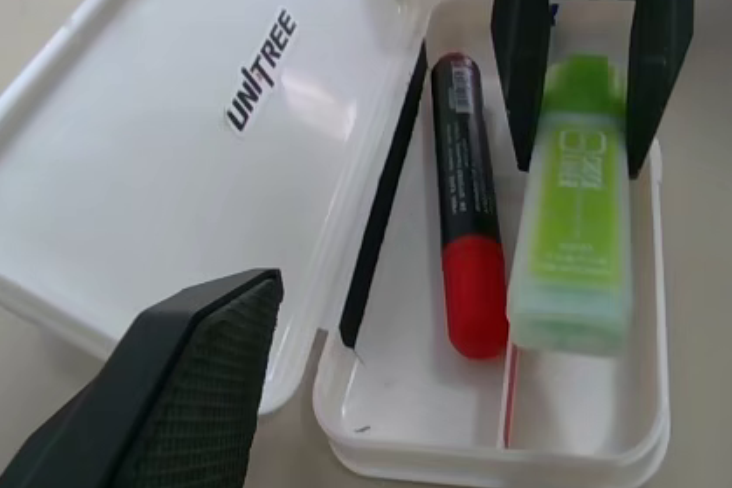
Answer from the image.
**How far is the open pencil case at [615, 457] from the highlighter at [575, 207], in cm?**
6.2 centimetres

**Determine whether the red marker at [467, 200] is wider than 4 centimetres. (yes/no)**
no

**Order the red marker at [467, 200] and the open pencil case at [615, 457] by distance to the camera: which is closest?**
the open pencil case

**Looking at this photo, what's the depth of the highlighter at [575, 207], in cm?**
16.7 centimetres

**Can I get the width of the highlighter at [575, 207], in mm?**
26 millimetres

